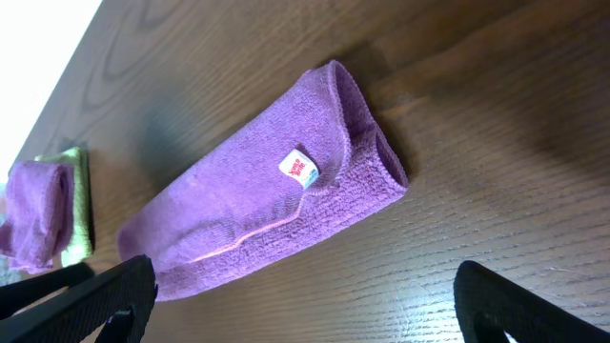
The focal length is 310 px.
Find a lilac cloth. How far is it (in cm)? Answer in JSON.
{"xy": [233, 217], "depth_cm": 23.8}
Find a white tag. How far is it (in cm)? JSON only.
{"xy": [297, 166], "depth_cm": 19.7}
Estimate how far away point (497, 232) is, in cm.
15.7
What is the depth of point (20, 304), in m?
0.224
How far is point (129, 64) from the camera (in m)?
0.379
